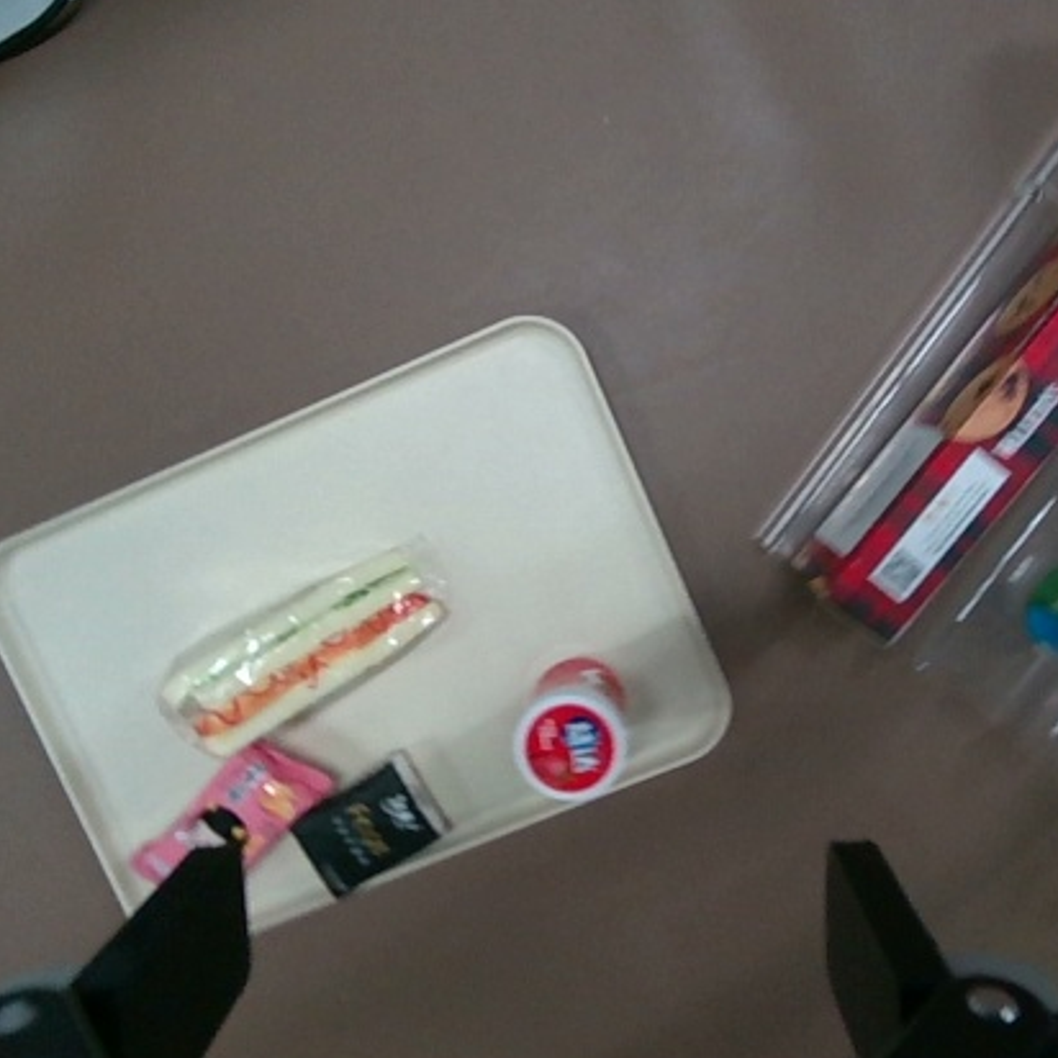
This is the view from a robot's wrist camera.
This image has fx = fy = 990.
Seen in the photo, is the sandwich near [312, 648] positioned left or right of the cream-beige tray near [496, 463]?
Left.
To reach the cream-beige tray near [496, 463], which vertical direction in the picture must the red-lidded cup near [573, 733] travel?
Up.
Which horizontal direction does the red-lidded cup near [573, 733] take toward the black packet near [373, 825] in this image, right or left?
Left.
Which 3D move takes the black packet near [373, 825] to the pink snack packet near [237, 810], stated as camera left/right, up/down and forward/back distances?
Left: 7.4 cm, up: 1.0 cm, back: 0.6 cm.
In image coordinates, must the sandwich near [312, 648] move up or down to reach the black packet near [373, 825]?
Down.
